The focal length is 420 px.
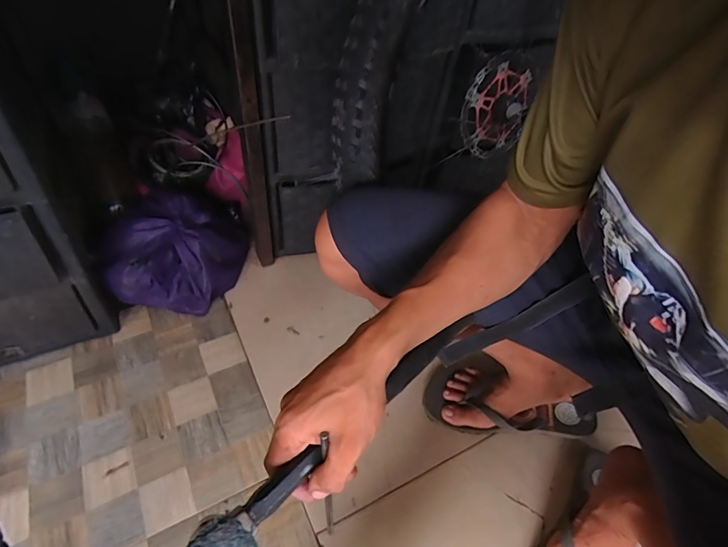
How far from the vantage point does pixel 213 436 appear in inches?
25.56

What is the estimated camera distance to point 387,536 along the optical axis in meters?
0.589

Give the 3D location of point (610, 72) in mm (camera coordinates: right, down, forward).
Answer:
(149, -121, 252)

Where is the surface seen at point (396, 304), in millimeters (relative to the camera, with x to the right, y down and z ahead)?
(28, 27, 357)

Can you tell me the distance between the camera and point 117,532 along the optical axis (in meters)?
0.556

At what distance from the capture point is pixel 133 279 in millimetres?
683

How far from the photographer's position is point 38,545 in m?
0.541

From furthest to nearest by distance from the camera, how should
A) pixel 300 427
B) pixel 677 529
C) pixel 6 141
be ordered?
pixel 6 141
pixel 677 529
pixel 300 427

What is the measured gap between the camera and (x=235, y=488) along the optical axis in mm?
605

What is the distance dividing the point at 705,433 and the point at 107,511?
26.90 inches

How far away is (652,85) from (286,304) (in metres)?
0.684

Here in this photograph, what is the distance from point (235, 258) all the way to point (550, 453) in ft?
2.142

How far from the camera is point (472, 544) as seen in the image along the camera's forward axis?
1.949 feet

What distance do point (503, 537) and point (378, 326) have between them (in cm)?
46.1

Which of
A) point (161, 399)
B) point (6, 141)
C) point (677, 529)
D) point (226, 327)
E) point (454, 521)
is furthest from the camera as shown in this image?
point (226, 327)

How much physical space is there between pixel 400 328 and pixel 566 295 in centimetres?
23.4

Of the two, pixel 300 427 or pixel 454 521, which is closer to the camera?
pixel 300 427

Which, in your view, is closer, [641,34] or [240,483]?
[641,34]

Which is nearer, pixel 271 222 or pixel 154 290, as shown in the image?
pixel 154 290

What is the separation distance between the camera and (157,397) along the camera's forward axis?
2.249ft

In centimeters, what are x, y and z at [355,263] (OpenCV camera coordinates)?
(-1.0, -1.2, 48.4)

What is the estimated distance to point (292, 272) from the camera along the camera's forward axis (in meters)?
0.855

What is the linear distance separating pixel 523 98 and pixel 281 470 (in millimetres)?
708
